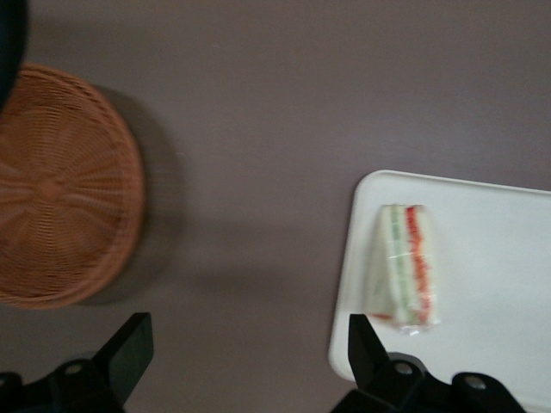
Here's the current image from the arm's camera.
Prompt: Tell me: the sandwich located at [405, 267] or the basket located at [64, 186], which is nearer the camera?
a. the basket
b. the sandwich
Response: b. the sandwich

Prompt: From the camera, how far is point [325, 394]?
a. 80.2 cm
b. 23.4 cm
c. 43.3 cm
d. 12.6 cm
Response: c. 43.3 cm

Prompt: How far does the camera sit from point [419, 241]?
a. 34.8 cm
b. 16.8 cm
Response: a. 34.8 cm

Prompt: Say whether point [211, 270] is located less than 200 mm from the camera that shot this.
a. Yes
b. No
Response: b. No

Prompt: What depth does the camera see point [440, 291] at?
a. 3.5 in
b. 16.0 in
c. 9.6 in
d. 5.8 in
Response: b. 16.0 in

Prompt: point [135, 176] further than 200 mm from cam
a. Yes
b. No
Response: a. Yes

